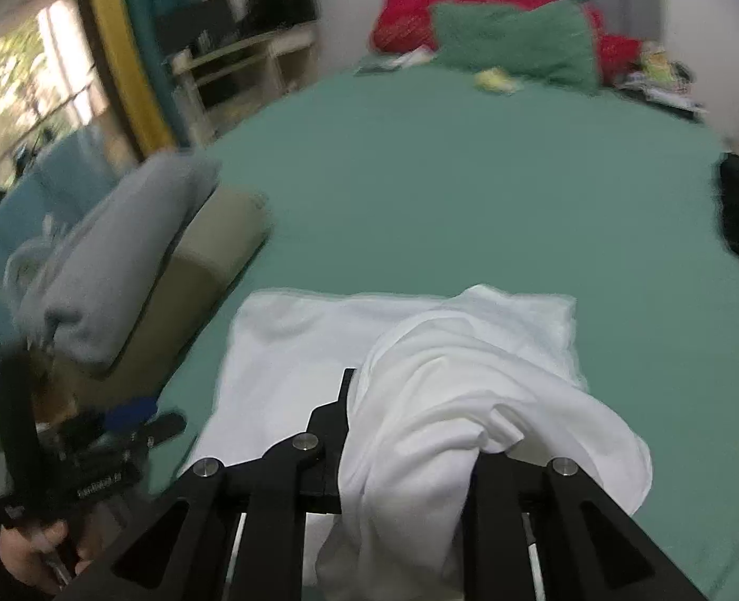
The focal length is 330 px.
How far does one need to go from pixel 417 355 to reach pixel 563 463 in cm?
5.3

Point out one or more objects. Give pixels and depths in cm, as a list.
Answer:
- white garment [385,371]: 9.5 cm
- green bed [464,201]: 38.6 cm

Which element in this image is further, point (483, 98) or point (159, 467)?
point (483, 98)

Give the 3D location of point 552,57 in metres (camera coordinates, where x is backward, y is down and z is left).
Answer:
(-0.679, -0.756, -0.557)

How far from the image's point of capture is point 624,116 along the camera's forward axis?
0.57 m

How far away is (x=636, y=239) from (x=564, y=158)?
8.39 inches

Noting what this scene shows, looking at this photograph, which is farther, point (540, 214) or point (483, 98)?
point (483, 98)

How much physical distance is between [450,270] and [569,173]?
29.7 centimetres

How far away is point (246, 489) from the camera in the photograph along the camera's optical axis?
0.219 feet

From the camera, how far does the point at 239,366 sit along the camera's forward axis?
25.6 cm

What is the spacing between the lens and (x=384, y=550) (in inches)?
2.63

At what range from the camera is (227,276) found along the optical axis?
0.32 meters

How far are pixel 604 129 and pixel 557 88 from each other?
333mm

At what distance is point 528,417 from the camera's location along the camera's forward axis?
80 mm

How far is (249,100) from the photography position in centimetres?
152.8

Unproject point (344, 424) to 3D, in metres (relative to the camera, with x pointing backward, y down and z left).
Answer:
(-0.090, 0.036, 0.008)

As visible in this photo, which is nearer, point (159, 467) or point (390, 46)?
point (159, 467)

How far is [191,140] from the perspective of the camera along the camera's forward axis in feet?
4.00
